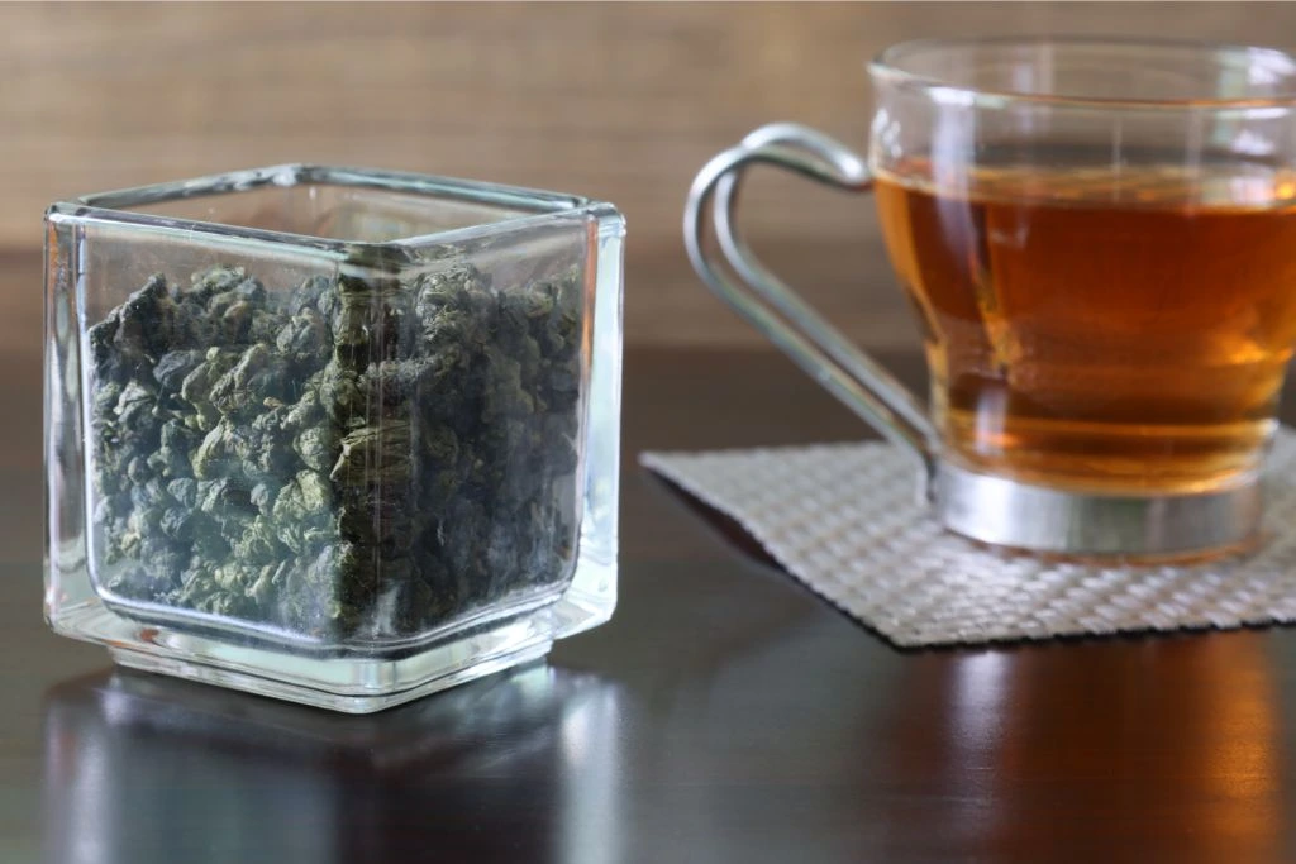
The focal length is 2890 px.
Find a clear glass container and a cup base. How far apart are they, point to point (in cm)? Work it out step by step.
Clear glass container: at (329, 426), depth ≈ 38.4 cm
Cup base: at (1097, 518), depth ≈ 49.0 cm
Difference across the image ≈ 11.9 cm
Depth difference = 49.0 - 38.4 = 10.6 cm
Straight-line distance = √(difference across the image² + depth difference²) = √(11.9² + 10.6²) = 15.9 cm
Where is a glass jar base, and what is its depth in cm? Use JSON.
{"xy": [333, 672], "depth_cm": 39.4}
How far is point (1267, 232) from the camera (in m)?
0.48
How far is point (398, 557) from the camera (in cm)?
38.8
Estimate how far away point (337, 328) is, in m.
0.38
